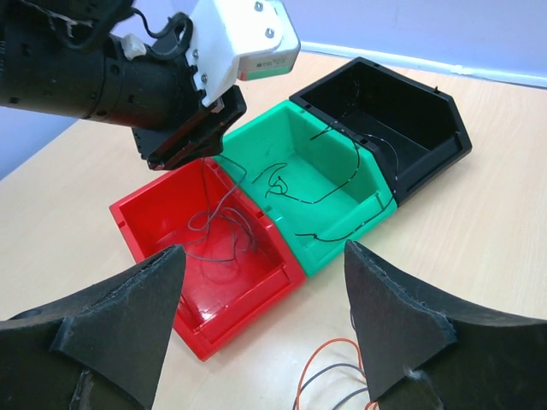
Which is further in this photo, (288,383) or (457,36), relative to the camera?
(457,36)

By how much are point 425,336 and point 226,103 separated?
0.210m

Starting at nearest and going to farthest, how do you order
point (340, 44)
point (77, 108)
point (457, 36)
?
1. point (77, 108)
2. point (457, 36)
3. point (340, 44)

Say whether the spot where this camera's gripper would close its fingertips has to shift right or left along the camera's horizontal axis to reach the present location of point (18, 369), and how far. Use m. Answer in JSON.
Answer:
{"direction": "left", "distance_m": 0.037}

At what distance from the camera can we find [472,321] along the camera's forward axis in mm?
61

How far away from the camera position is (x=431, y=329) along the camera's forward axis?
0.217 ft

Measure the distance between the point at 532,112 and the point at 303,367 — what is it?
0.423 meters

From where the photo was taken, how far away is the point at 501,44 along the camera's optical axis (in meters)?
0.470

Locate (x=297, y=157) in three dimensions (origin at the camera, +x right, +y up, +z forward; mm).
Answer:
(29, 67, 452)

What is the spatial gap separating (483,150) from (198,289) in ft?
1.216

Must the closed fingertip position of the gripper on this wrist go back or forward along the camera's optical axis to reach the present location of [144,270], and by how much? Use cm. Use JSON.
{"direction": "back", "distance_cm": 4.0}

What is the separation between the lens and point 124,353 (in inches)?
3.52

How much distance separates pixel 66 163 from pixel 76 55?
442 mm

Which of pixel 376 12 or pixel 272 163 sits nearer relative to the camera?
pixel 272 163

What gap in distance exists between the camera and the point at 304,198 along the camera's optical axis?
40.8cm

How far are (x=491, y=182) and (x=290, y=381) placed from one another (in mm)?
303

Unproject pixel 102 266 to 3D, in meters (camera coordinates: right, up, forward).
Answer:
(-0.210, -0.072, 0.406)

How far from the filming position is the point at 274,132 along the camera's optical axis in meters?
0.417

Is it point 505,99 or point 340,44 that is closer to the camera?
point 505,99

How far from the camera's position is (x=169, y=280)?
127 millimetres

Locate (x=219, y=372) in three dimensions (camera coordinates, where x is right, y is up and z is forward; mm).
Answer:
(-51, -152, 307)

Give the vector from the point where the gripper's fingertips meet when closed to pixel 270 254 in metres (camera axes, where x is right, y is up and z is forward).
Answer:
(0.001, -0.027, 0.189)

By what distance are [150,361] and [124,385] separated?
1.8 cm

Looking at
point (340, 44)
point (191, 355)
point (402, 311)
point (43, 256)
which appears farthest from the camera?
point (340, 44)

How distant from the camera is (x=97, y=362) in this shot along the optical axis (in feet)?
0.251

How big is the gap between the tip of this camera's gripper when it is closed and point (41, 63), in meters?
0.146

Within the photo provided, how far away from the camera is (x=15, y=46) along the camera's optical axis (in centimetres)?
15.8
